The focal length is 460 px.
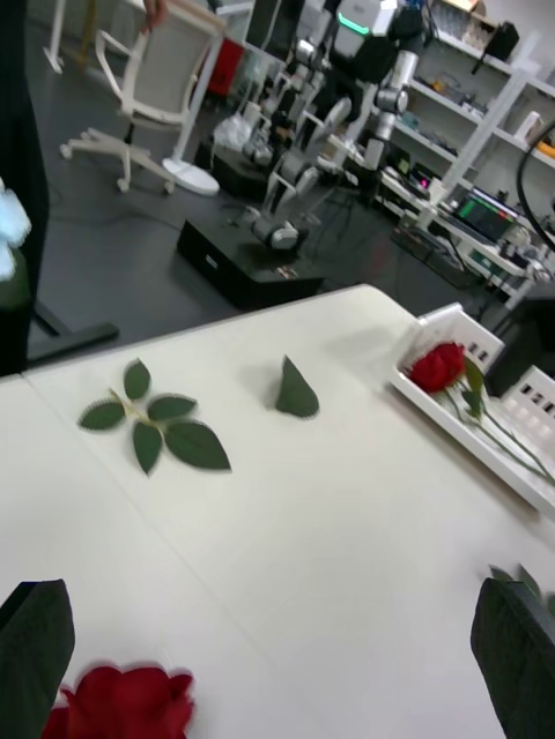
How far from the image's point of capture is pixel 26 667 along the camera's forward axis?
83 millimetres

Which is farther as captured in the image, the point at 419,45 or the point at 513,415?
the point at 419,45

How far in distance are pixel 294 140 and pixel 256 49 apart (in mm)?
1052

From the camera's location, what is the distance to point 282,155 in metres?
2.306

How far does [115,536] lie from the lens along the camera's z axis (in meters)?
0.363

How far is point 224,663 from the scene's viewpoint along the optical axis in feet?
1.076

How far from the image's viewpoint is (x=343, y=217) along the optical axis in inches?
180.49

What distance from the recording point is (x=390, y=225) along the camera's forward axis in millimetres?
5053

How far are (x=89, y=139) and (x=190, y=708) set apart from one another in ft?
11.625

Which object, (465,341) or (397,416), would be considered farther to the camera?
(465,341)

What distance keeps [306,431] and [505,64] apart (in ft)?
19.050

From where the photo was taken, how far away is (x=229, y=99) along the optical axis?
5707 millimetres

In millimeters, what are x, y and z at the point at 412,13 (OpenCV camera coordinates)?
(556, -1450, 1818)

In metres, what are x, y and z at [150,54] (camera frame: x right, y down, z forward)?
(-0.678, -1.727, 2.451)

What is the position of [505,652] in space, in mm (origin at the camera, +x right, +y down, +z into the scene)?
(46, 56, 88)

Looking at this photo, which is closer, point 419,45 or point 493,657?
point 493,657

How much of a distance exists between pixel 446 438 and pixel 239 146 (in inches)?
164.87

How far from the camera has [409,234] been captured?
188.88 inches

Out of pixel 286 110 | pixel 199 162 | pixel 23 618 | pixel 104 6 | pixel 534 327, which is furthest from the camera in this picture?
pixel 104 6

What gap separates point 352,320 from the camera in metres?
0.916

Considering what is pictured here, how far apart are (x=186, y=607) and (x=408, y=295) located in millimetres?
3615

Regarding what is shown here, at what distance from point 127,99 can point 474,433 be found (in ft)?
8.684

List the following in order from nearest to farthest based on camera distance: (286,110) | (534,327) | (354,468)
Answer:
(534,327) → (354,468) → (286,110)
